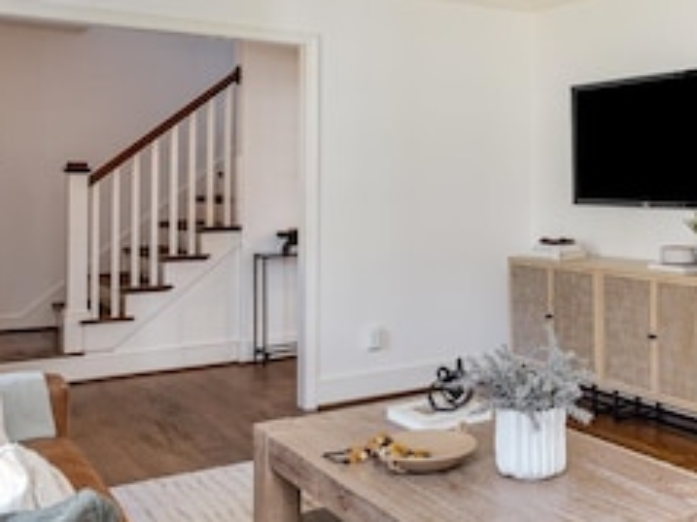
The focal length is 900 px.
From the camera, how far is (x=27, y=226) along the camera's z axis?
7.63 meters

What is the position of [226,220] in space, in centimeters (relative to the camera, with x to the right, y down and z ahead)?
(-85, -32, 687)

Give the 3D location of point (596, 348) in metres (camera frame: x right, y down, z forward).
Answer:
(1.33, 0.47, 4.68)

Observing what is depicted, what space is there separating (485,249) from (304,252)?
47.8 inches

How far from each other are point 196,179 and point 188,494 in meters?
3.40

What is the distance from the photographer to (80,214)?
6262mm

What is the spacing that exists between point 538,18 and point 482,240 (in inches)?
58.1

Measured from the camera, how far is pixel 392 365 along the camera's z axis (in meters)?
5.35

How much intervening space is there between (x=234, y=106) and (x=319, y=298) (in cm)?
212

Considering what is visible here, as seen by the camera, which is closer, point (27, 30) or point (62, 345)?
point (62, 345)

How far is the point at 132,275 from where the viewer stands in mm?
6425

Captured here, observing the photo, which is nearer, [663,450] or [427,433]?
[427,433]

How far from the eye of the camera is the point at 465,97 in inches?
214

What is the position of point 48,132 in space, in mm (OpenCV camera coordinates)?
(-2332, -1056, 7684)

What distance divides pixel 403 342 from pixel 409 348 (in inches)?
2.3

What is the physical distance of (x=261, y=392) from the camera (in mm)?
5570

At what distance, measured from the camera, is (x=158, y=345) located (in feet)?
20.7

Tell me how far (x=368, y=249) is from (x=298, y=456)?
8.47 feet

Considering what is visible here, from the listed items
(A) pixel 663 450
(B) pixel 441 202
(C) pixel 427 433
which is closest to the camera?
(C) pixel 427 433

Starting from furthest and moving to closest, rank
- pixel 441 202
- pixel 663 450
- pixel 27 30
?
pixel 27 30 → pixel 441 202 → pixel 663 450

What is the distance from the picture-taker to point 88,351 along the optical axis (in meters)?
6.14

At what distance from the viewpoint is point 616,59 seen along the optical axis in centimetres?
491
